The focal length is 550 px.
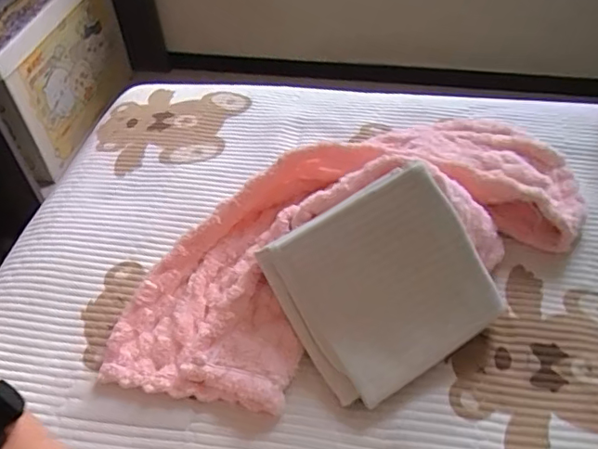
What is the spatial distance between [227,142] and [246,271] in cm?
26.6

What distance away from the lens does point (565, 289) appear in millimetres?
619

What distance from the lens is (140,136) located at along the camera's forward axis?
0.814m

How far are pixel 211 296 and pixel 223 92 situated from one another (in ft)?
1.354

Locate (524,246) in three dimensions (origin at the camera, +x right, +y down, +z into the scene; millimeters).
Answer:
(274, 27, 671)

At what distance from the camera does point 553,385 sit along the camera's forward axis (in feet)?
1.806

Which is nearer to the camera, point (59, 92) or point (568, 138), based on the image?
point (568, 138)

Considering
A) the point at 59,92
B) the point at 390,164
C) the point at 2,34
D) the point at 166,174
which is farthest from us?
the point at 59,92

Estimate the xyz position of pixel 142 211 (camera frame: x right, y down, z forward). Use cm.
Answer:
(-20.3, -1.6, 71.6)

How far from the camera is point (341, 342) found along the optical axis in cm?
53.8

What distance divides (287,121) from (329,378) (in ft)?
1.421

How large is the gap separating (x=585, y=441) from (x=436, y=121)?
1.553ft

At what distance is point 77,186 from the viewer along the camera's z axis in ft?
2.458

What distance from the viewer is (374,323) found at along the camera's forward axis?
21.33 inches

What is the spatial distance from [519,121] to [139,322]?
0.618m

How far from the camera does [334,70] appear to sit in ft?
5.813

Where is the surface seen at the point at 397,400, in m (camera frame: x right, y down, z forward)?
(0.097, 0.173, 0.542)

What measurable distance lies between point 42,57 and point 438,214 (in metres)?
1.151

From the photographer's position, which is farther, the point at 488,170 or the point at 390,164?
the point at 488,170

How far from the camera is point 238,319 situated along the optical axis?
57.6 centimetres

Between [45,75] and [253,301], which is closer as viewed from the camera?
[253,301]

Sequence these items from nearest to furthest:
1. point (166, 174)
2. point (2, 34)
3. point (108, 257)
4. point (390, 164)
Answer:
1. point (390, 164)
2. point (108, 257)
3. point (166, 174)
4. point (2, 34)

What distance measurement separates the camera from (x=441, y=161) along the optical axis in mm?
677
